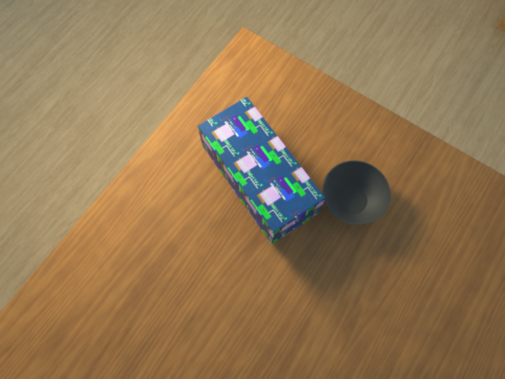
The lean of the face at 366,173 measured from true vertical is 33 degrees.
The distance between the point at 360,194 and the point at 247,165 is 206mm.
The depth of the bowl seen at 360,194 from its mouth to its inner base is 39mm.
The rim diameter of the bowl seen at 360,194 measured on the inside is 106mm.
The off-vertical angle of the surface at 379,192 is 36 degrees.
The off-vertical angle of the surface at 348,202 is 90 degrees.
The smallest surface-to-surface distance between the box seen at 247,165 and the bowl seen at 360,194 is 6mm.
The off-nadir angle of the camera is 20 degrees.
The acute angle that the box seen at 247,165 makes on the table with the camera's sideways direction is 56 degrees.
